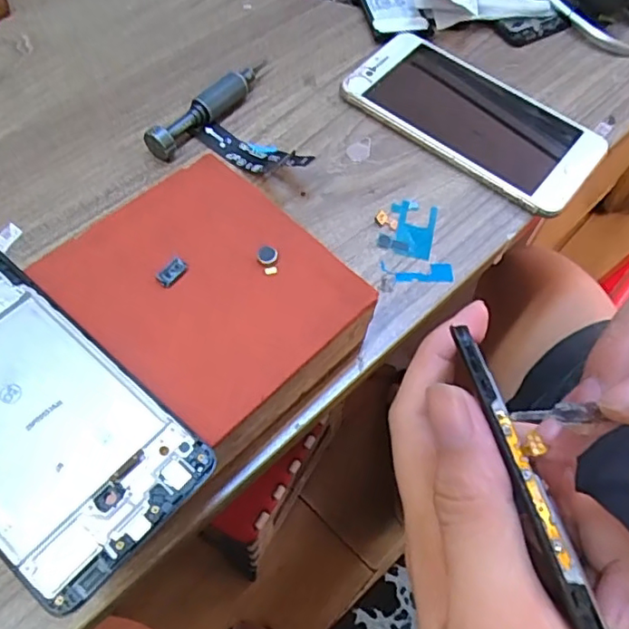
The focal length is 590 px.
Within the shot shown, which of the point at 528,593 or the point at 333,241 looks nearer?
the point at 528,593

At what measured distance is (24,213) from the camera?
31.3cm

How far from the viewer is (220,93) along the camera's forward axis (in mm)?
349

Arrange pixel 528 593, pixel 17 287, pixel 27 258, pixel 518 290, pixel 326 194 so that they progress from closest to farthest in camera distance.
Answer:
pixel 528 593 < pixel 17 287 < pixel 27 258 < pixel 326 194 < pixel 518 290

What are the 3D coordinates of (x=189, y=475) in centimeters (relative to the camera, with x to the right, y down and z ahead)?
(-4.5, 5.8, 21.1)

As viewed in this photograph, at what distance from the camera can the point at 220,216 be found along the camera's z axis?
271 millimetres

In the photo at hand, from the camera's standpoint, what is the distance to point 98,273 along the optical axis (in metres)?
0.250

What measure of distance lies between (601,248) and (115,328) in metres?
1.364

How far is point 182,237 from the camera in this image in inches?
10.34

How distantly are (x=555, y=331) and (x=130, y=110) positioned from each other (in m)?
0.402

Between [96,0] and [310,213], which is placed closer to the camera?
[310,213]

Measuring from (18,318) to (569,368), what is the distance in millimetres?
428

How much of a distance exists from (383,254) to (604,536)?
167 mm

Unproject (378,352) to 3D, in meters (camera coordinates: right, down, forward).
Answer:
(0.031, 0.018, 0.287)

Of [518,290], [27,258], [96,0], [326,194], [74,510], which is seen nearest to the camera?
[74,510]

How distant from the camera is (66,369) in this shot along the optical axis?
22.8 cm

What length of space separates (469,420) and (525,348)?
39.5 centimetres

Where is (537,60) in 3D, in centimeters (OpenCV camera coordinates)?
(15.2, -17.3, 39.9)

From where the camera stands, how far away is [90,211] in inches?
12.57

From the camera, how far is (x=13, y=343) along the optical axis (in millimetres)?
232

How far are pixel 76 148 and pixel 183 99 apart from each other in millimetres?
72

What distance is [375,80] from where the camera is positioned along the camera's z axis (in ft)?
1.211

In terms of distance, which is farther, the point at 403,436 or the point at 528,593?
the point at 403,436
